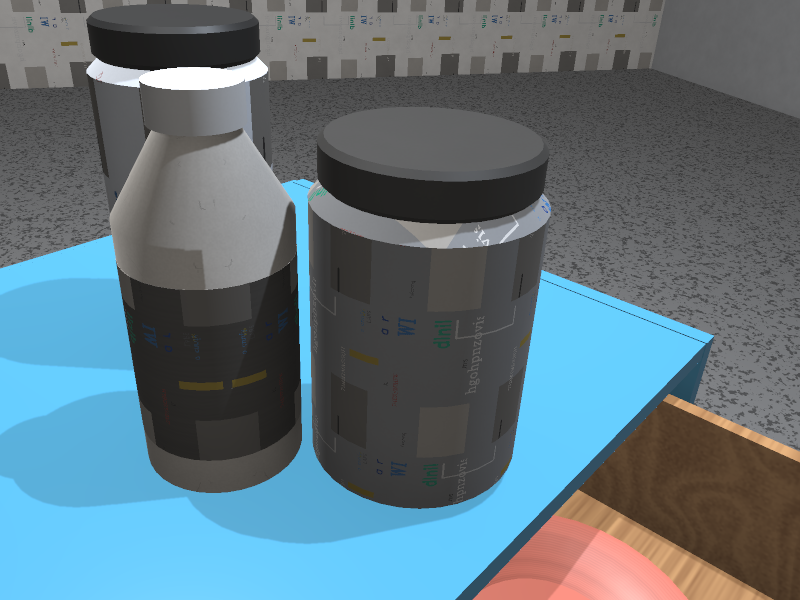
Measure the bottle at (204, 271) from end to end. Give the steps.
True span ≈ 14.2 cm
Opposite edges: (197, 67), (212, 492)
Span in pixels = sqrt((212 - 197)^2 + (492 - 67)^2) = 425 px
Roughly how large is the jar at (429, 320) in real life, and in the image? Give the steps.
True span ≈ 13.4 cm
Opposite edges: (429, 107), (429, 507)
Span in pixels = 507 - 107 = 400 px
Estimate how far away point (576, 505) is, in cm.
41.2
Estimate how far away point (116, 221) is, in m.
0.215
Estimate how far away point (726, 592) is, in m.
0.364
